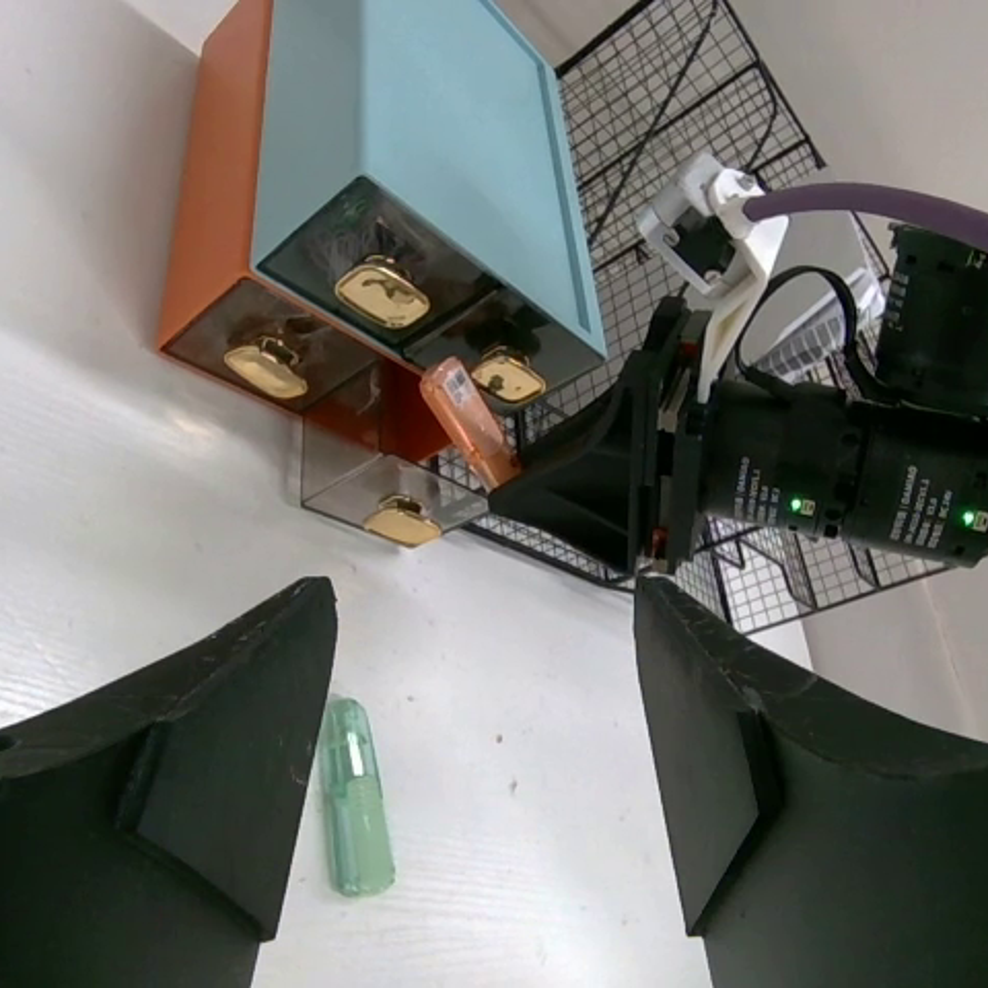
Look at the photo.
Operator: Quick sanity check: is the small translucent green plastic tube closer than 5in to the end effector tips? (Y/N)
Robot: N
